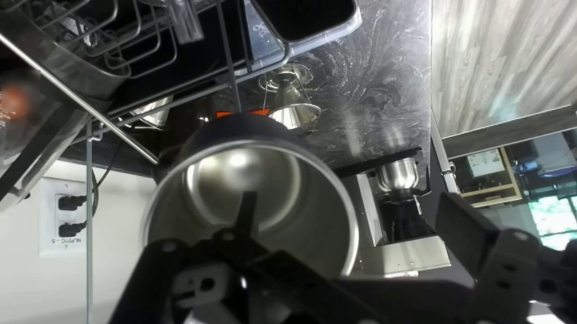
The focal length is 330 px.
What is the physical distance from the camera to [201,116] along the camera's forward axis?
1.955ft

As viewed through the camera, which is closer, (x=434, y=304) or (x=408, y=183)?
(x=434, y=304)

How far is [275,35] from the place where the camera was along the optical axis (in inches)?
9.73

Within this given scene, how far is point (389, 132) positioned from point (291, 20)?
0.870m

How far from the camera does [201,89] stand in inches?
12.21

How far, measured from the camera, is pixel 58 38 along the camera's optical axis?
265 millimetres

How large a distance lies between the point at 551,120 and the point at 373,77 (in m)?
4.983

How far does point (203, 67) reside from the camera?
0.301 m

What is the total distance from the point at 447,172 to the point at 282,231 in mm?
3331

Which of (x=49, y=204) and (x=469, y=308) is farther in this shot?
(x=49, y=204)

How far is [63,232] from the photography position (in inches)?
20.47

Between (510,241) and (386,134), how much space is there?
39.62 inches

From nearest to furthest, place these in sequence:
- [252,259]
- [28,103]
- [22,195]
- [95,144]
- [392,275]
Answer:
[252,259] < [28,103] < [22,195] < [95,144] < [392,275]

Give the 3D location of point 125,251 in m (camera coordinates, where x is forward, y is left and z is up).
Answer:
(0.629, 0.309, -0.167)

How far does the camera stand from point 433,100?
3241mm

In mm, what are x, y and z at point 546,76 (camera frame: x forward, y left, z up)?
(3097, -2407, 818)

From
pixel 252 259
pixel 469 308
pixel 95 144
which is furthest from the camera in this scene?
pixel 95 144

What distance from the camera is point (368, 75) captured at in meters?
0.673

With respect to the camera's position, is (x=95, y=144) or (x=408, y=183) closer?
(x=95, y=144)

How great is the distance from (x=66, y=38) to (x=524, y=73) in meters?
3.595

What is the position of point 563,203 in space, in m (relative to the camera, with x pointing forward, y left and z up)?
(4.491, -3.722, -0.543)

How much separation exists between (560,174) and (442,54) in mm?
3438

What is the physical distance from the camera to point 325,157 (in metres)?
1.210
